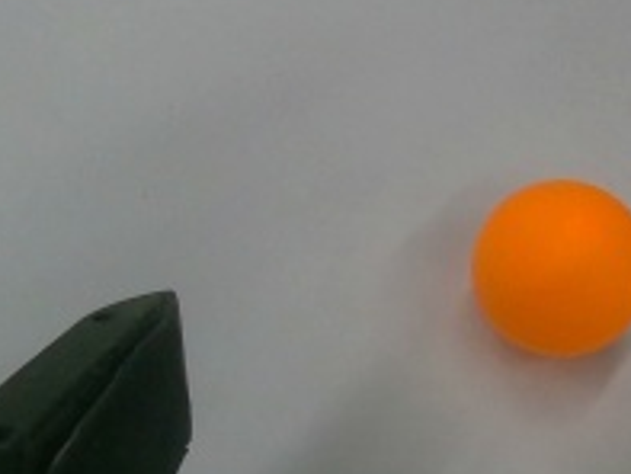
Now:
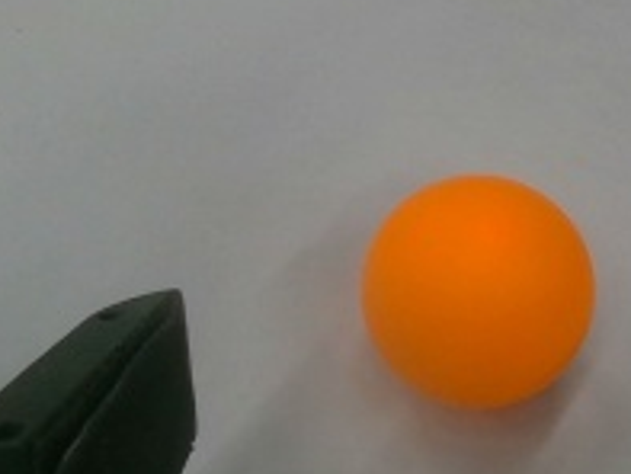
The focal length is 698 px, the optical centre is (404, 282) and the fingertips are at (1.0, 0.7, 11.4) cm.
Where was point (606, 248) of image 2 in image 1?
out of view
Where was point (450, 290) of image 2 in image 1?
[545, 270]
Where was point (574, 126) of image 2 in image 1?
out of view
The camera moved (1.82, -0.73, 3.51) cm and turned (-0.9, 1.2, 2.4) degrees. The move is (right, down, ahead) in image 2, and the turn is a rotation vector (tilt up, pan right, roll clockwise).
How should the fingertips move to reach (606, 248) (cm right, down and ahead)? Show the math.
Same point in image 1: out of view, so can't triangulate
Estimated depth ≈ 15.5 cm
Right of the camera = (x − centre x) × depth ÷ focal length = (606 − 404) × 15.5 ÷ 698 = 4.5 cm
Down from the camera = (y − centre y) × depth ÷ focal length = (248 − 282) × 15.5 ÷ 698 = -0.8 cm
From the fingertips = (right, down, depth) − fingertips = (4.5, -0.8, 15.5) − (1.0, 0.7, 11.4) = (3.5, -1.5, 4.1) cm
Between the fingers? no
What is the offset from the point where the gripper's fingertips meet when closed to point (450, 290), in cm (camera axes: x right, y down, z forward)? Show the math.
Same point in image 1: (545, 270)
Lens distortion: small
Corrected for the turn = (545, 270) rotated by (0.9, -1.2, -2.4) degrees = (529, 254)
Shift in x = 529 − 450 = 79 px
Pixels from centre = 529 − 404 = 125 px
Depth = (focal length × move right − pixels from centre × move ahead) ÷ shift = (698 × 1.82 − 125 × 3.51) ÷ 79 = (1270.36 − 438.75) ÷ 79 = 831.61 ÷ 79 = 10.5 cm
Right of the camera = (x − centre x) × depth ÷ focal length = (450 − 404) × 10.5 ÷ 698 = 0.7 cm
Down from the camera = (y − centre y) × depth ÷ focal length = (290 − 282) × 10.5 ÷ 698 = 0.1 cm
From the fingertips = (right, down, depth) − fingertips = (0.7, 0.1, 10.5) − (1.0, 0.7, 11.4) = (-0.3, -0.6, -0.9) cm
Between the fingers? yes
